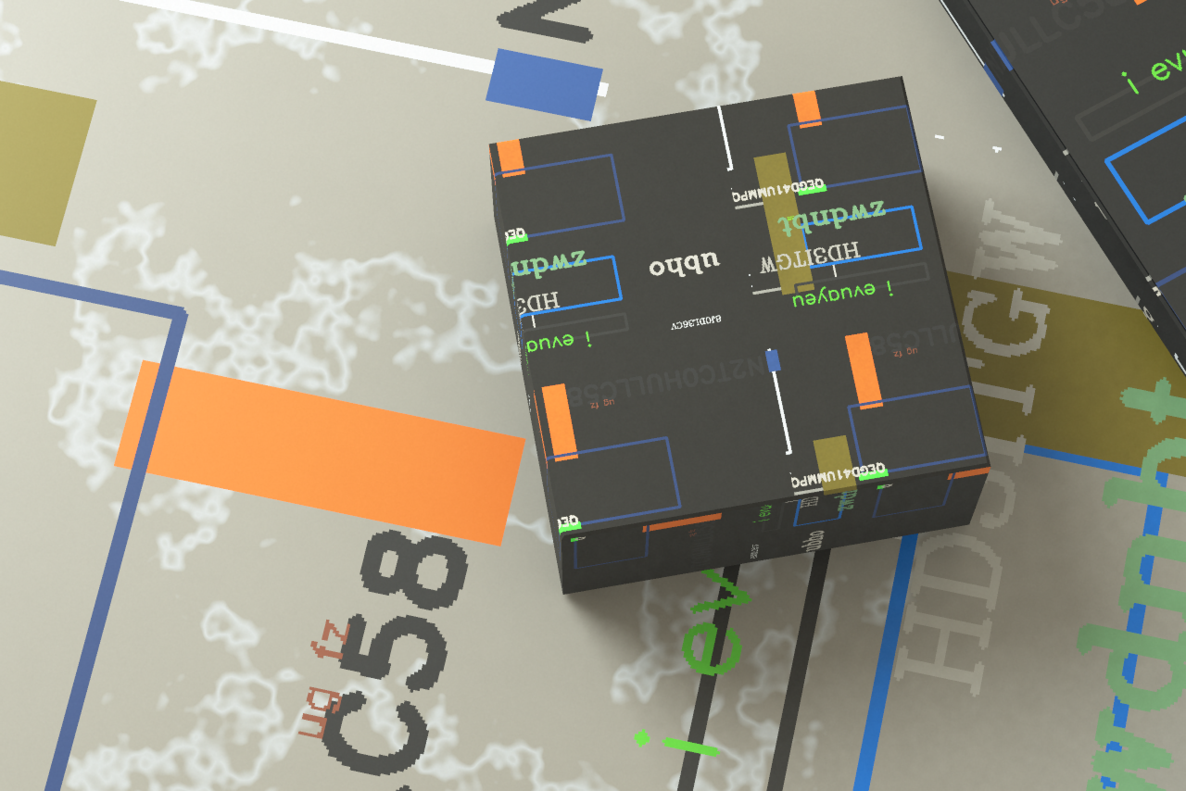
### Give me the range from the camera to the point at (574, 294). Report lengths in metres.
About 0.795m

### From where this photo was taken, how far away is the box seen at (736, 334) (metres)?
About 0.792m

### Estimate the distance from the camera to the point at (547, 219). Report lengths in metres.
About 0.801m

### What's the range from the camera to the point at (762, 195) (metres)?
About 0.803m

### If I'm looking through this camera, how far away is the point at (976, 143) (metres)?
About 0.860m

### Give the 3D distance separating the box seen at (736, 334) and the point at (762, 195). Report lengths in metres.
About 0.035m

### How distant is the point at (574, 294) from the point at (547, 219) (metres)?
About 0.020m

### how far away is the point at (779, 214) from the camera in this shot
Report lengths in metres.
About 0.802m

